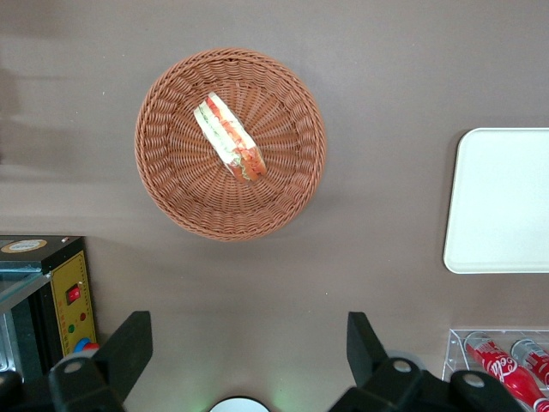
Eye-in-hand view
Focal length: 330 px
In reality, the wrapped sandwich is 50 millimeters wide.
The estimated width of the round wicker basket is 290 millimeters.
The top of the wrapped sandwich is 122 millimeters above the table.
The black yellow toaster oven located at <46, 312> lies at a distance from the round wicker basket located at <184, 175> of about 290 millimeters.
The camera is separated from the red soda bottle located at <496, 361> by 573 millimeters.
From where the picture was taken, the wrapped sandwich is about 448 millimeters away.
